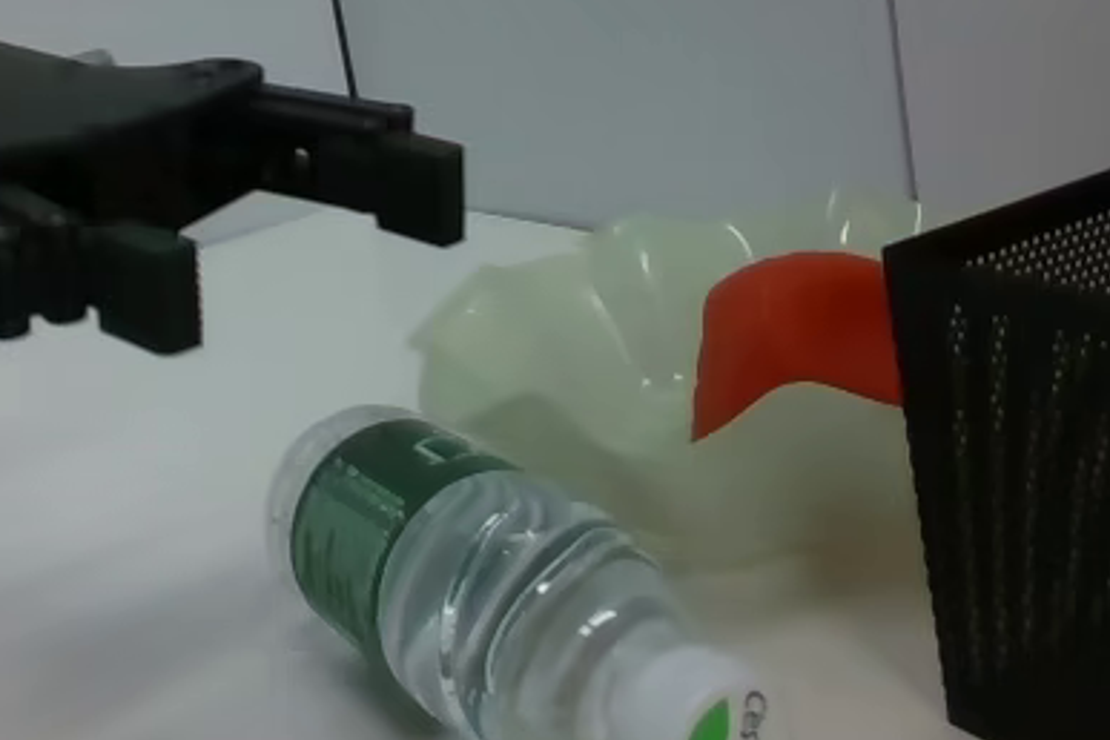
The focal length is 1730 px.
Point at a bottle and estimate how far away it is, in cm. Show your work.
Pixel: (511, 612)
Edges: (436, 724), (615, 522)
Apparent size = sqrt((615 - 436)**2 + (724 - 522)**2) = 270 px
Real size ~ 6.1 cm
Distance = focal length * real size / apparent size = 1730 * 6.1 / 270 = 39.1 cm
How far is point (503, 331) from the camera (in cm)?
57.5
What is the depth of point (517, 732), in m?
0.366
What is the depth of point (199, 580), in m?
0.531
